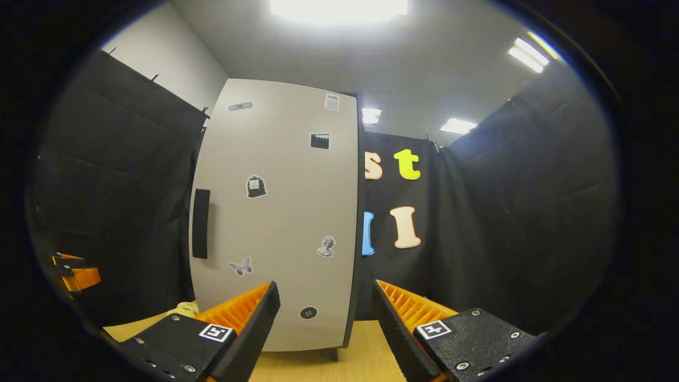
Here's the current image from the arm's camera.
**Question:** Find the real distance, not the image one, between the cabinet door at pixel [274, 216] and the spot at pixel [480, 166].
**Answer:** Straight line: 1.063m.

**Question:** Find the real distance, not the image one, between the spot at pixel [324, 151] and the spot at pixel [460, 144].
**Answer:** Straight line: 1.081m.

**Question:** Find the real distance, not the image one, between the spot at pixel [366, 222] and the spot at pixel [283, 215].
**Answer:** Straight line: 0.791m.

